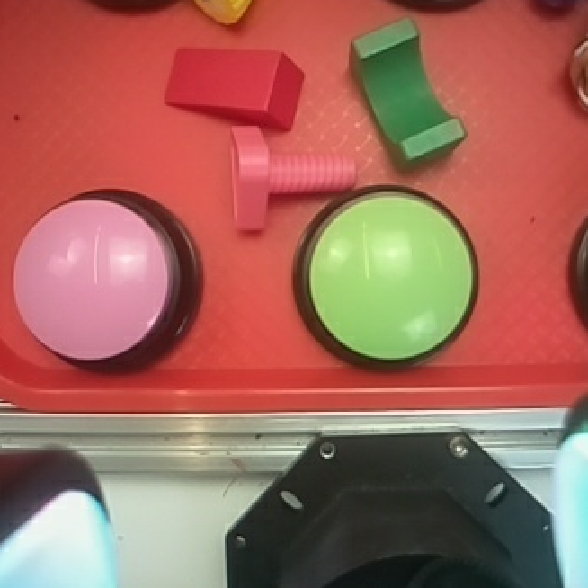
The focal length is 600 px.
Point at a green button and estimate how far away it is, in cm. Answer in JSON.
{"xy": [385, 274], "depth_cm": 25.8}
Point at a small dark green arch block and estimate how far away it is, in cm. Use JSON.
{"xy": [409, 92], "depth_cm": 28.3}
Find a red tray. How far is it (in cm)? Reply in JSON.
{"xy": [515, 209], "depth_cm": 29.2}
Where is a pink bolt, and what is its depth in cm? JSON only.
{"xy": [279, 175], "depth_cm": 26.9}
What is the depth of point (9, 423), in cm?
29.6
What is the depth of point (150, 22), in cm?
29.3
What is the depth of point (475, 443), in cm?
27.8
